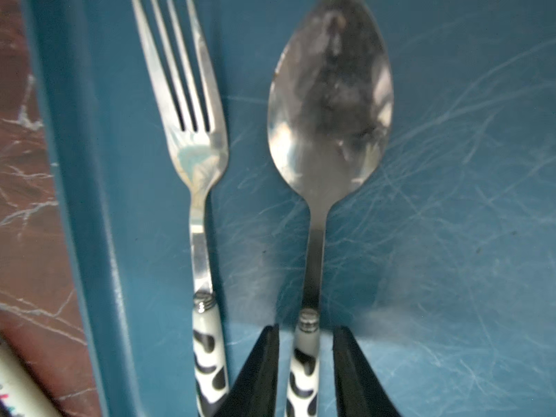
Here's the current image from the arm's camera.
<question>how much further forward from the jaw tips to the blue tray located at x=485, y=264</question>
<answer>0.3 in</answer>
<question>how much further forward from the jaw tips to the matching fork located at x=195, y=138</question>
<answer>0.9 in</answer>
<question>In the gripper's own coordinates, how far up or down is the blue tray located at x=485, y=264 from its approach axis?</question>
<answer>up by 1.2 in</answer>
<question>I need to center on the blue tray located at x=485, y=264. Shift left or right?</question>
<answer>right</answer>
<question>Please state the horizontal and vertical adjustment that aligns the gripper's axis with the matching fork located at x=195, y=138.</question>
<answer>left by 1.6 in, up by 2.8 in</answer>
